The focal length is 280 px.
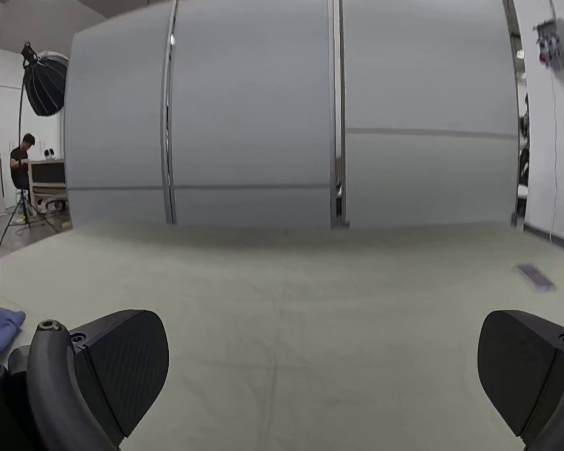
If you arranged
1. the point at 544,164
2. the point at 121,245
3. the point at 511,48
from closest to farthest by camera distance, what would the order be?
the point at 121,245 < the point at 511,48 < the point at 544,164

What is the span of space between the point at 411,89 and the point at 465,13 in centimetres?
71.5

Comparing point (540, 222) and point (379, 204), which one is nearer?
point (379, 204)

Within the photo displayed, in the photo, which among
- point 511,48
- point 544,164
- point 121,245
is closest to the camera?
point 121,245

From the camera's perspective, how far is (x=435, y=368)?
36.1 centimetres

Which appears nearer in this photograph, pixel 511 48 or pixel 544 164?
pixel 511 48

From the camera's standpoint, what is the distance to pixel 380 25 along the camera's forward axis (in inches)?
48.33

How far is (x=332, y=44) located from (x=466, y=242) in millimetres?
1240

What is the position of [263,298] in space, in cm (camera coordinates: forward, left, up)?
(62.9, 4.5, -16.6)

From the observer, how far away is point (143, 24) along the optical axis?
137.5cm

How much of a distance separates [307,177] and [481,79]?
1252 mm

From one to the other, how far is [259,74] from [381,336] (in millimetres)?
1436

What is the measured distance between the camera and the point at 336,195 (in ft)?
4.986

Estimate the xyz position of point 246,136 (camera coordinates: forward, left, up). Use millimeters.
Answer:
(1497, 208, 491)

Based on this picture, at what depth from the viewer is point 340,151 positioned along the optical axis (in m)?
1.456

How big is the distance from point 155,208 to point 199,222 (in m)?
0.314

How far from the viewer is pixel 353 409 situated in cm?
32.1

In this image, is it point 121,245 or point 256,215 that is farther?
point 256,215

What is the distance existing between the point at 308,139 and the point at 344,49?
554mm

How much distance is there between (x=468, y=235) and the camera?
91.7 centimetres

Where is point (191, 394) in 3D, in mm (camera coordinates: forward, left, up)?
(360, 139, -251)

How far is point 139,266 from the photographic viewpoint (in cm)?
78.2

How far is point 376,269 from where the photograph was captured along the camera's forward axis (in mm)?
727
